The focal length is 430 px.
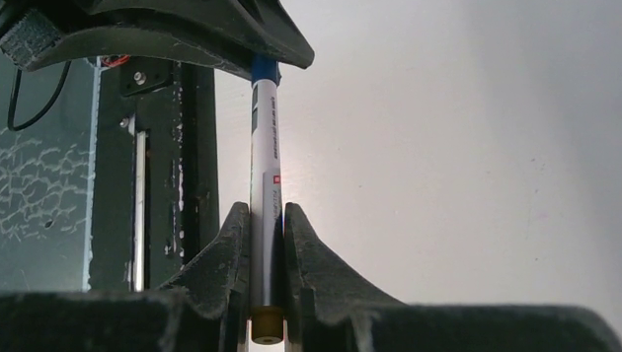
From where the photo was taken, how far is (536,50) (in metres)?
0.33

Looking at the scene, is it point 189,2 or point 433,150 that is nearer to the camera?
point 189,2

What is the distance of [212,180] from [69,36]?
31.1 cm

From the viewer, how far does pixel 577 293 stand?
289 millimetres

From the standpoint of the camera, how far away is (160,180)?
0.43m

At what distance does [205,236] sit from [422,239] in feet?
0.65

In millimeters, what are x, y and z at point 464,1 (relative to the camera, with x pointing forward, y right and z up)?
(357, 126, 144)

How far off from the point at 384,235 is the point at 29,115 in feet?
1.58

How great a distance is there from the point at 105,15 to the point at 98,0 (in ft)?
0.07

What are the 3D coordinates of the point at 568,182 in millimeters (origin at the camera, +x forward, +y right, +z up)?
(304, 174, -4)

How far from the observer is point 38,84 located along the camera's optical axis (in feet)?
1.75

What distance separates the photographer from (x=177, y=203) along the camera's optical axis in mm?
413

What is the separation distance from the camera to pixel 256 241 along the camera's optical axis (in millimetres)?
106

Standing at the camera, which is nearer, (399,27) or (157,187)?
(399,27)

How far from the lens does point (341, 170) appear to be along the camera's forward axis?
363 millimetres

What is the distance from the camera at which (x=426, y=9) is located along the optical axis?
36.8 cm

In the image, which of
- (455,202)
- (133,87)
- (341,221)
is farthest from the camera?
(133,87)

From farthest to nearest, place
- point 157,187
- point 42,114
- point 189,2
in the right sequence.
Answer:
1. point 42,114
2. point 157,187
3. point 189,2

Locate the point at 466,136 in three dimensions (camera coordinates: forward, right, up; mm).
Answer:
(333, 117, 30)

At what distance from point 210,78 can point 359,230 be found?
22.6 cm

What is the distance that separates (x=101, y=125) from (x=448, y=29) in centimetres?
37.8

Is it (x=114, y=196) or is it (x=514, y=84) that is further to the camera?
(x=114, y=196)

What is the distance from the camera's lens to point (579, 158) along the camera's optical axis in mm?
305
